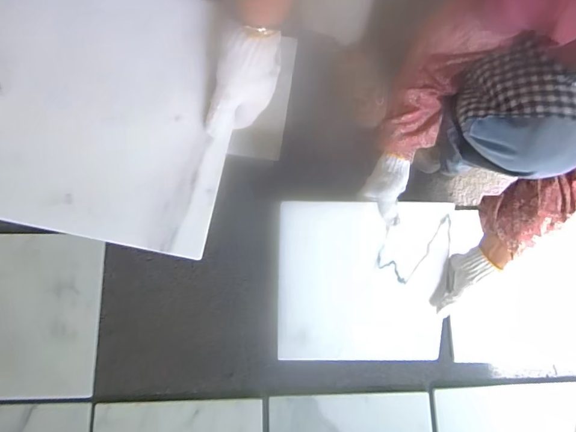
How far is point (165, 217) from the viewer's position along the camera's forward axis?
467 mm

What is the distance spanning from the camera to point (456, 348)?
2.421ft

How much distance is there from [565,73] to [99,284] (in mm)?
821

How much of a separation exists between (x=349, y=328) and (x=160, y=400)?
375 millimetres

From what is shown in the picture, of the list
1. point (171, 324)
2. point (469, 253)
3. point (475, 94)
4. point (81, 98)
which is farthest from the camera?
point (171, 324)

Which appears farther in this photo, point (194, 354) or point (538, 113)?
point (194, 354)

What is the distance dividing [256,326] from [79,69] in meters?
0.525

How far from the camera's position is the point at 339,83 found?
2.683 ft

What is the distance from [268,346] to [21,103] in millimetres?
556

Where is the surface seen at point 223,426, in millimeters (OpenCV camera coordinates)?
(-115, 373, 664)

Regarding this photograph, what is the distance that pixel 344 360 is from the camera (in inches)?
28.46

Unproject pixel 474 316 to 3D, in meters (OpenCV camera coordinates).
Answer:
(0.364, 0.196, 0.747)

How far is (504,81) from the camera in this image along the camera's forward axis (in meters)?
0.504

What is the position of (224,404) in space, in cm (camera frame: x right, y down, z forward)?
(-11.5, 34.1, 68.1)

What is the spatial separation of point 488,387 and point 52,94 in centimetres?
87.0

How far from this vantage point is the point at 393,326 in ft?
2.334

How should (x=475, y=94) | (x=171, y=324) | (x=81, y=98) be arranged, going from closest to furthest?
(x=81, y=98) < (x=475, y=94) < (x=171, y=324)

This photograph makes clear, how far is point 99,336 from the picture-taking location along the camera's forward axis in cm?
71.1

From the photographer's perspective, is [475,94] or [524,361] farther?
[524,361]

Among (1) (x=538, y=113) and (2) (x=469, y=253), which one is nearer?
(1) (x=538, y=113)

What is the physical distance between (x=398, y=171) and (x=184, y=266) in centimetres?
44.6

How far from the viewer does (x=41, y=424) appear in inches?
25.60

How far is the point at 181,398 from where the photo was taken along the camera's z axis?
0.688 m
